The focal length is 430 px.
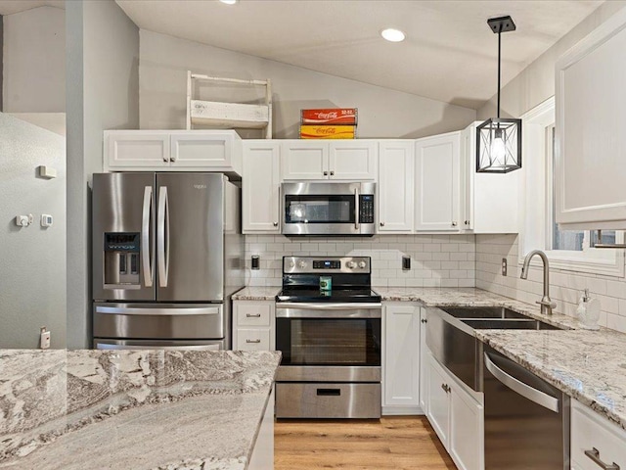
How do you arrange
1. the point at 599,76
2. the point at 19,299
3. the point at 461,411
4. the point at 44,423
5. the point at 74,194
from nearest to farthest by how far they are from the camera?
the point at 44,423
the point at 599,76
the point at 461,411
the point at 74,194
the point at 19,299

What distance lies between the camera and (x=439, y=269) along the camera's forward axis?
3.71 m

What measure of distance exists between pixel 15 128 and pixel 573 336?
413 cm

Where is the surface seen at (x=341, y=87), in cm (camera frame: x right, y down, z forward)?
(25, -128, 371)

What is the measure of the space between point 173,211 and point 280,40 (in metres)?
1.53

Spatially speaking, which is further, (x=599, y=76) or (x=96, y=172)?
(x=96, y=172)

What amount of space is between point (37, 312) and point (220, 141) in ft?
7.60

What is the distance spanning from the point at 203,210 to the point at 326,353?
1.32 meters

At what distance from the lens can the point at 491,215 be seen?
301 cm

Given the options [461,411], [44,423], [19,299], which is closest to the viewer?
[44,423]

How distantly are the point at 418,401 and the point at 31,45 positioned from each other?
425cm

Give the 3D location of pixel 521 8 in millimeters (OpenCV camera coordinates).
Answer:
(1038, -1125, 2125)

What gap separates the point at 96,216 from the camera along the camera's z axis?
9.16ft

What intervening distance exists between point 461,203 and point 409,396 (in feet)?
4.77

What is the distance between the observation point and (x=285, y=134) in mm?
3723

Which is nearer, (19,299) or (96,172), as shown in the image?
(96,172)

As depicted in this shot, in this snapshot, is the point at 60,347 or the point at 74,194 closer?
the point at 74,194

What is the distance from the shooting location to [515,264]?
2984 mm

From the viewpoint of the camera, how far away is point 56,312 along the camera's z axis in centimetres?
396

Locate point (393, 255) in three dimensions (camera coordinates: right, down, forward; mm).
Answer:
(702, 174, 3721)

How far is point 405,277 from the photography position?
3.71 meters

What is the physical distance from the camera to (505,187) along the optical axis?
3012 mm

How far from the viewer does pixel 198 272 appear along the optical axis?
9.30 ft
